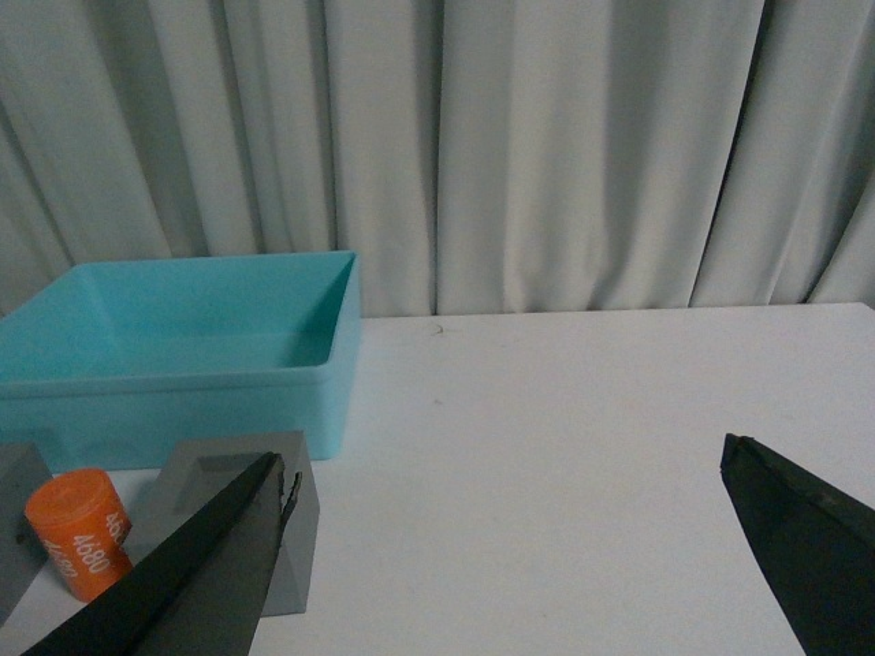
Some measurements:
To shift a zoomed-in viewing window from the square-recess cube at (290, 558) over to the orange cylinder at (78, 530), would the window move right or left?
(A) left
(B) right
A
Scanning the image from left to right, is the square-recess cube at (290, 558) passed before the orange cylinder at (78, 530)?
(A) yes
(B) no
B
